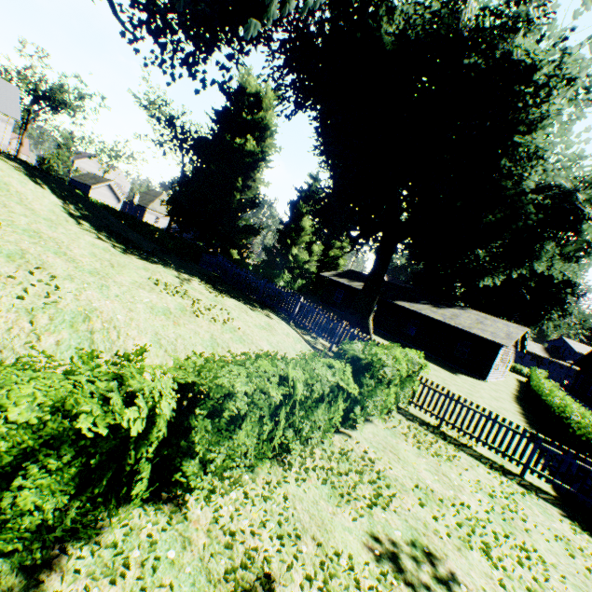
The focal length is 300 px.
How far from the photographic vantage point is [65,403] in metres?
2.58

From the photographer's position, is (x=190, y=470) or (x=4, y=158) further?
(x=4, y=158)

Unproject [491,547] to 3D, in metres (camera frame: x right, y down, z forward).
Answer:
(3.62, 4.66, 5.52)

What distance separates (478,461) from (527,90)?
1766 centimetres

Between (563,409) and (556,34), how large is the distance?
21.7 meters

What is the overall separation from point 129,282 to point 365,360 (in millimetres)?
6501

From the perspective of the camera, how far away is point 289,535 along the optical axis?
4.16 metres

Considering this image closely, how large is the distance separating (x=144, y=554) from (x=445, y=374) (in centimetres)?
2281

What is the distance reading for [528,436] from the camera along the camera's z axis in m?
9.27

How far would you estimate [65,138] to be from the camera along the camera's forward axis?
74.6 m

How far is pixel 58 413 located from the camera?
2.56 meters

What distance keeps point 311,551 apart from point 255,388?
2305mm

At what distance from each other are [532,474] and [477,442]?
1548mm

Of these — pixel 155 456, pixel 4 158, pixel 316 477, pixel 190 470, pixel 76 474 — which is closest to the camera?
pixel 76 474

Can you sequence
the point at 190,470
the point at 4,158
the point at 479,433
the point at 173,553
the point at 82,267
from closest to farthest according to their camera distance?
1. the point at 173,553
2. the point at 190,470
3. the point at 82,267
4. the point at 479,433
5. the point at 4,158

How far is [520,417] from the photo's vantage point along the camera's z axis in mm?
17428

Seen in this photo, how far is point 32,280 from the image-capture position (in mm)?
5647

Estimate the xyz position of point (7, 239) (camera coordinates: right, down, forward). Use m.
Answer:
(-6.21, -1.22, 6.44)

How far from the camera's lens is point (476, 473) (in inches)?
325

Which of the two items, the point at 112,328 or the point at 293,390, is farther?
the point at 112,328

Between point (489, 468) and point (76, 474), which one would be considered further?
point (489, 468)

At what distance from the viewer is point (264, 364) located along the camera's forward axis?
17.2ft

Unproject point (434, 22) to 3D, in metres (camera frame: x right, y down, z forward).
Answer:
(8.45, -16.62, 18.12)
